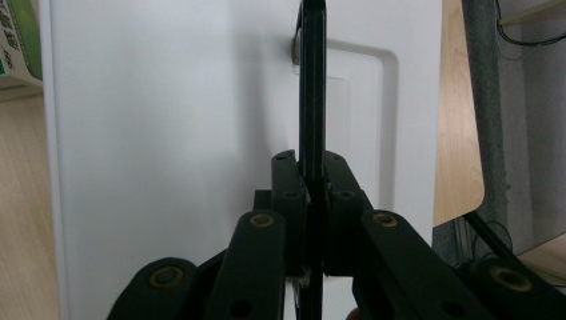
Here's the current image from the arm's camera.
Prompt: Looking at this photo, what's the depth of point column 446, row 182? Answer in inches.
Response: It's about 15 in away.

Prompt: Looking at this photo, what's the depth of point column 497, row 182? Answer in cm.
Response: Maybe 127 cm.

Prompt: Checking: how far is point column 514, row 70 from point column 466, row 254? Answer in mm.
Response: That's roughly 822 mm.

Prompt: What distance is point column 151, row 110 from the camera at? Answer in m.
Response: The camera is 0.13 m from point column 151, row 110.

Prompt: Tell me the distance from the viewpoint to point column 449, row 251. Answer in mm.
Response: 1211 mm.

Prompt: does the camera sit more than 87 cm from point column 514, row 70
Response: Yep

